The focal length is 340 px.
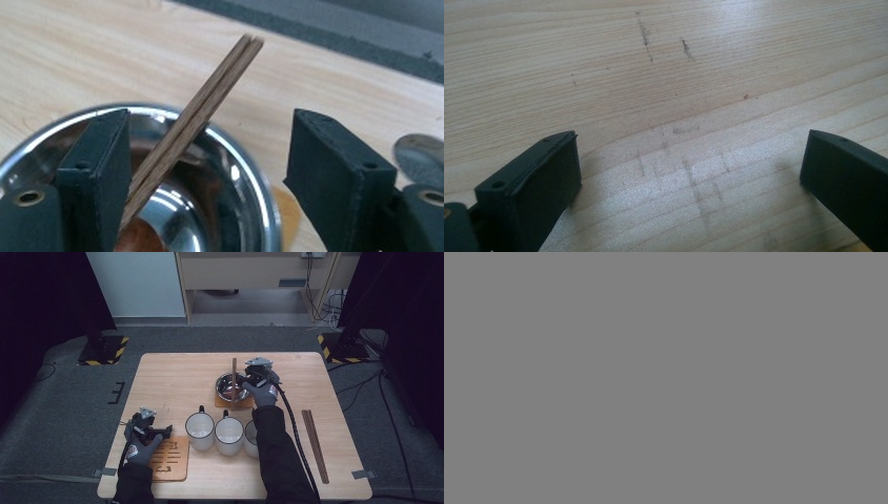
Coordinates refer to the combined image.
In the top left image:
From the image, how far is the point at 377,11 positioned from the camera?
4.797ft

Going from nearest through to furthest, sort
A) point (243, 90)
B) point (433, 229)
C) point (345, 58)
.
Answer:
point (433, 229) < point (243, 90) < point (345, 58)

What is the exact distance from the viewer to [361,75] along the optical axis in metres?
0.295

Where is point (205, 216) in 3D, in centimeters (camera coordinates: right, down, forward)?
(-0.9, 4.8, 18.4)

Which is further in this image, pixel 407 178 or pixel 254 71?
pixel 254 71

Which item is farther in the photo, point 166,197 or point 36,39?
point 36,39

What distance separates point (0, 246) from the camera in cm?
5.1

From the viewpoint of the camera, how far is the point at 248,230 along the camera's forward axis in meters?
0.157

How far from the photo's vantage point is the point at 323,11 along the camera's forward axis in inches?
56.41

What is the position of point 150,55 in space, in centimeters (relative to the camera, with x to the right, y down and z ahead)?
(-6.2, -6.0, 28.6)

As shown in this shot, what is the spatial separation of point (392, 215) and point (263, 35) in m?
0.265

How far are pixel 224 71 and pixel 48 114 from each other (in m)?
0.136

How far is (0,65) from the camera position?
26.3 centimetres

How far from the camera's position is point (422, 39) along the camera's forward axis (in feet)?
4.474

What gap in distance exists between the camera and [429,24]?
1432 mm

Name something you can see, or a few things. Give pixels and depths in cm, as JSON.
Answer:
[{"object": "bowl", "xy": [7, 175], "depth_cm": 15.1}, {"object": "chopsticks", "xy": [219, 85], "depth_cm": 19.1}]

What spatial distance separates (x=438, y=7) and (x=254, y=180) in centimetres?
170.3

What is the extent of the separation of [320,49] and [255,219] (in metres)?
0.204
